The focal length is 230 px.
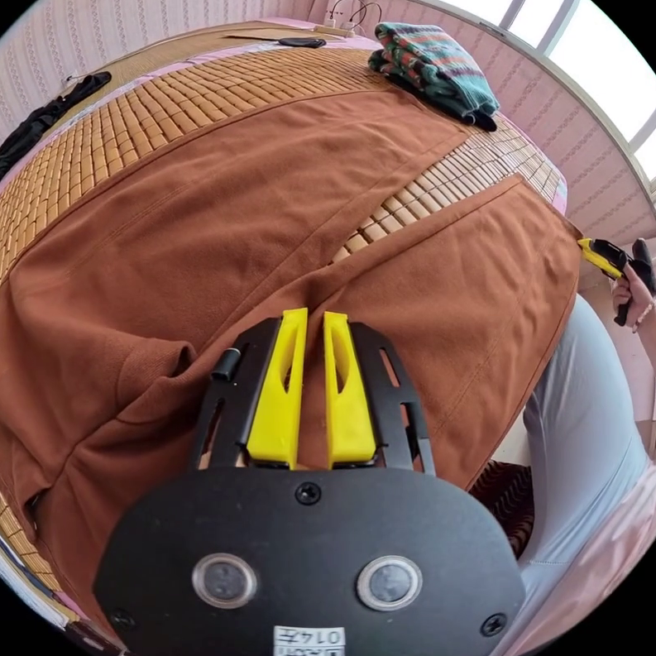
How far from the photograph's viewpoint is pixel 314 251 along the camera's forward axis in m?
0.196

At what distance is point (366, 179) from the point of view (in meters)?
0.235

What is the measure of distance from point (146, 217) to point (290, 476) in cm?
26.6

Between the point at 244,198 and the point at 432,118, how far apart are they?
0.443 m

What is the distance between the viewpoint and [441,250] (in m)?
0.229

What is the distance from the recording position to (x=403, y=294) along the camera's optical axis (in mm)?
205

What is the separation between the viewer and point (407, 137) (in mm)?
284

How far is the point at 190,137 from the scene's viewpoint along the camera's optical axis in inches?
8.44

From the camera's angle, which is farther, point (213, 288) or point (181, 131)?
point (181, 131)

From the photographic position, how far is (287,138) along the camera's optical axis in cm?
23.9

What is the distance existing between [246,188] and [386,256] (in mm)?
161

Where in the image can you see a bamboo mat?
(165, 112)

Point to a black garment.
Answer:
[17,145]

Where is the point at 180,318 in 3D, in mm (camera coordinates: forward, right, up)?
(160, -115, 6)

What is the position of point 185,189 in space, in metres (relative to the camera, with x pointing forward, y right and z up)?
(0.196, -0.155, 0.149)

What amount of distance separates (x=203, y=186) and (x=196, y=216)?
1.83 inches

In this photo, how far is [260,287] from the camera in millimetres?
177

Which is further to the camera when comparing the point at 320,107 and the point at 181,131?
the point at 320,107

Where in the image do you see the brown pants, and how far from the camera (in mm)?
(247,236), 190 mm

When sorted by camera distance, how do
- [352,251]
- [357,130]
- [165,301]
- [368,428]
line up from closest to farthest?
[368,428]
[165,301]
[352,251]
[357,130]
